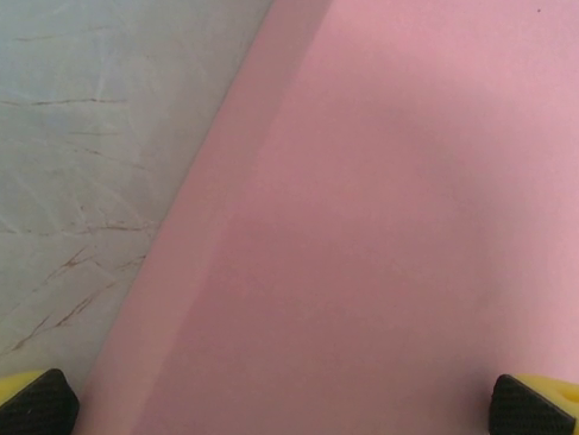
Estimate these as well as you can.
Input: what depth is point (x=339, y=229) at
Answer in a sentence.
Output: The range from the camera to point (x=339, y=229) is 103 millimeters.
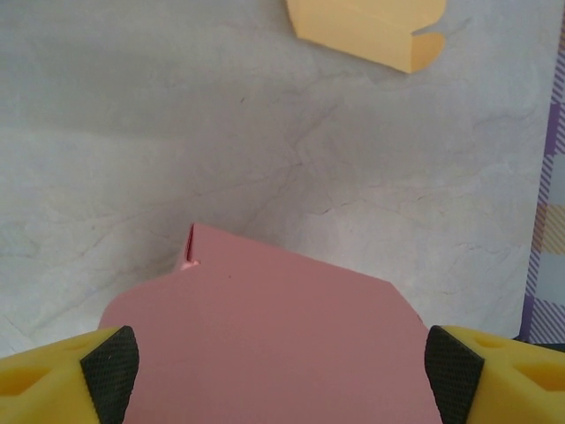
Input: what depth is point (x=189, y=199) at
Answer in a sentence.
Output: The range from the camera to point (x=189, y=199) is 261 millimeters.
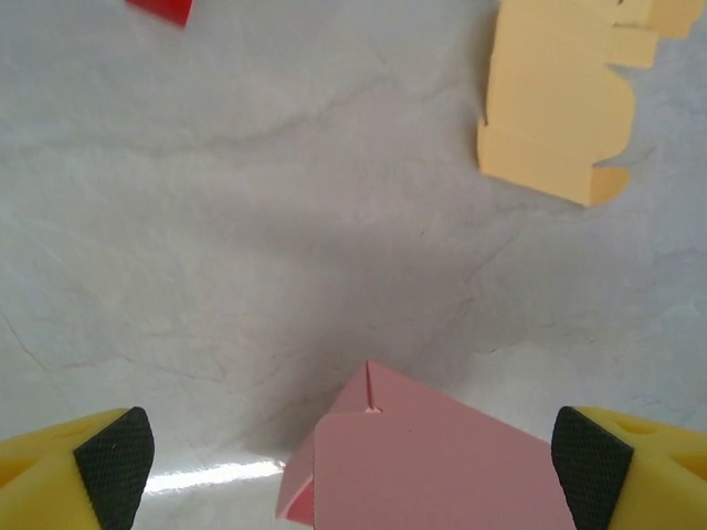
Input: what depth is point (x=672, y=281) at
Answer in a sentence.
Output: The range from the camera to point (x=672, y=281) is 508 millimeters.
